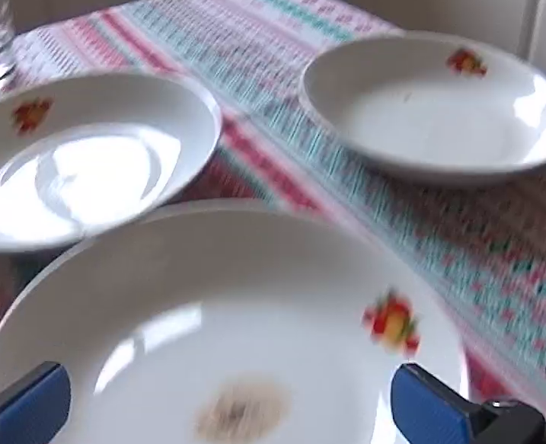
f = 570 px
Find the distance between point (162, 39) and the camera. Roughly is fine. 0.49 metres
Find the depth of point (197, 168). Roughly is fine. 0.28 metres
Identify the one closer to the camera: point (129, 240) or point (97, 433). point (97, 433)
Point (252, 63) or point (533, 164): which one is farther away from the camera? point (252, 63)
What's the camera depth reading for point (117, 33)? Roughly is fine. 0.51 metres
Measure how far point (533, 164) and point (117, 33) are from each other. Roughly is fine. 0.40 metres
